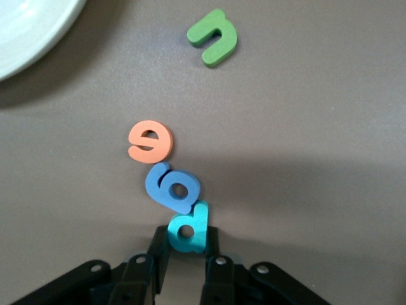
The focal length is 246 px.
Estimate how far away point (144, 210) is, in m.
0.16
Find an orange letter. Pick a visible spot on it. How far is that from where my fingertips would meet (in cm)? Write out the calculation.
Where the fingertips would meet: pixel (188, 243), depth ≈ 16.4 cm
Orange letter: pixel (150, 141), depth ≈ 14.3 cm
Ahead = object depth − fingertip depth = 14.3 − 16.4 = -2.1 cm
Right of the fingertips ≈ -2.1 cm
Down from the fingertips ≈ -6.7 cm
Straight-line distance = √(ahead² + right² + down²) = √((-2.1)² + (-2.1)² + (-6.7)²) = 7.3 cm
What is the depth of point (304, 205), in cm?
15.3
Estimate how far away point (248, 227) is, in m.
0.16
